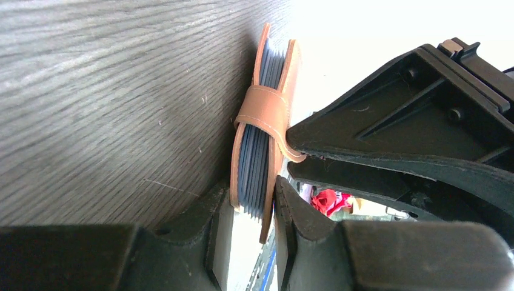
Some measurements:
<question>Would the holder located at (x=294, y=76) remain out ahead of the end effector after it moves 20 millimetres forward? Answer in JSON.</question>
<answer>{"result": true}</answer>
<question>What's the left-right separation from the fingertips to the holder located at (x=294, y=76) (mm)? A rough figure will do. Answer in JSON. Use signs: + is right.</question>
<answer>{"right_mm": 24}</answer>
